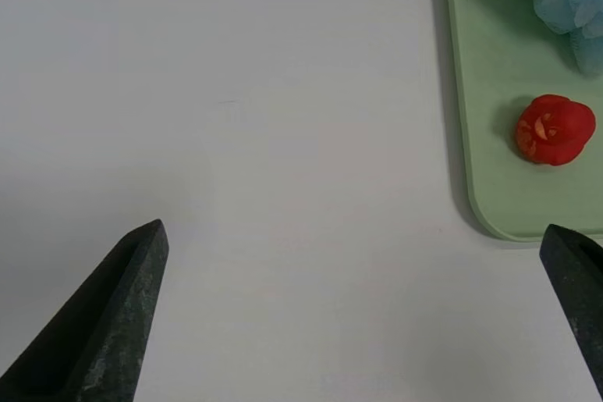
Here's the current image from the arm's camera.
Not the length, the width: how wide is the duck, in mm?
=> ~45 millimetres
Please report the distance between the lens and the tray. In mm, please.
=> ~326 millimetres
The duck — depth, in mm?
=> ~314 millimetres
